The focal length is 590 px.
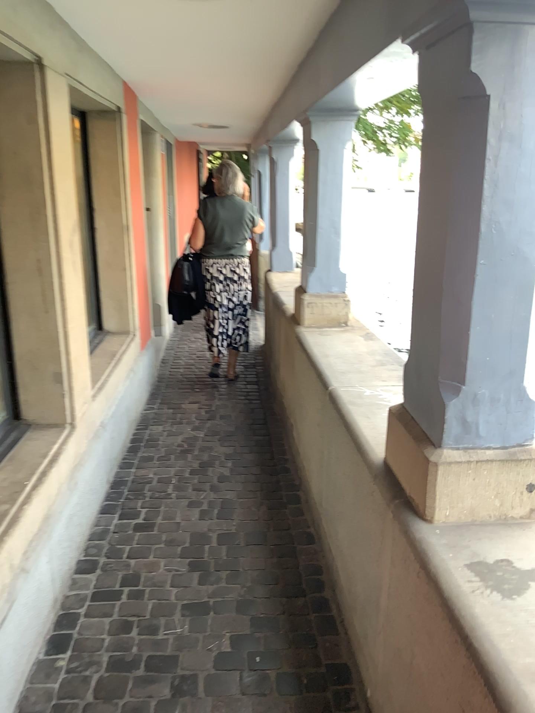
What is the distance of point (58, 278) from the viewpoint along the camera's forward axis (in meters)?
2.31

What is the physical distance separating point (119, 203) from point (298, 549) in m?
2.47

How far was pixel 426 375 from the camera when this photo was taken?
54.3 inches

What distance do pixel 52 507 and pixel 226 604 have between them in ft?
2.37

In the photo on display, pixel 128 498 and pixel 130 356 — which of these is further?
pixel 130 356

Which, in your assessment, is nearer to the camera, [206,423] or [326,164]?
[326,164]

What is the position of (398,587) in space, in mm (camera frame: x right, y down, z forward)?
(308, 557, 1384)

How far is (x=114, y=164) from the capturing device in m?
3.76

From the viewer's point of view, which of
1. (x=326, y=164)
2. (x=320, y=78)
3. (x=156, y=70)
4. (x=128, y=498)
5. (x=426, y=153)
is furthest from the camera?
(x=156, y=70)

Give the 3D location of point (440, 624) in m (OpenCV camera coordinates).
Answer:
(0.34, 0.53, 1.15)

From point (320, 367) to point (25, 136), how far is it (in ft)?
4.78

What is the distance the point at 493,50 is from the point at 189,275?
11.1ft

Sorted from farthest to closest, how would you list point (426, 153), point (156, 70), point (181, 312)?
point (181, 312) → point (156, 70) → point (426, 153)

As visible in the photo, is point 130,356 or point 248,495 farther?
point 130,356

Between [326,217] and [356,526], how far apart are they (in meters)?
1.82

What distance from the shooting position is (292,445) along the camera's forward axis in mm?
3027

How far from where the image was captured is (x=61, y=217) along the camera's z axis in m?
2.32

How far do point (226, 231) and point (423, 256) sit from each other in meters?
3.13

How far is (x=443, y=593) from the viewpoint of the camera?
1165mm

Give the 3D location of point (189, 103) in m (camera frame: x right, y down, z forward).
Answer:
(-0.57, -1.82, 4.41)

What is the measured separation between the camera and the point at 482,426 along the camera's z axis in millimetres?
1357

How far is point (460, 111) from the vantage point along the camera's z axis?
1.21 m

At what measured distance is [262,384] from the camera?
4504mm
